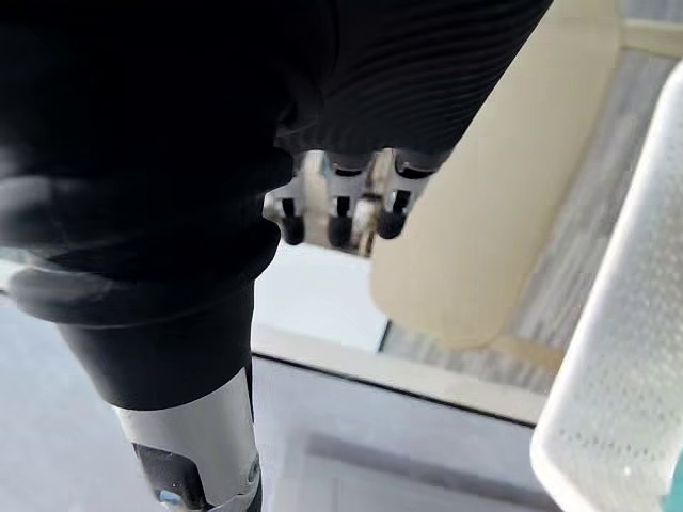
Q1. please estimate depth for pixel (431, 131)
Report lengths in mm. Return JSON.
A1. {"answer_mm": 86}

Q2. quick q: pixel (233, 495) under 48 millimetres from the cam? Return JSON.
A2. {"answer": false}

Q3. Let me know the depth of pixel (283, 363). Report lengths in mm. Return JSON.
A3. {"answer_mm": 523}

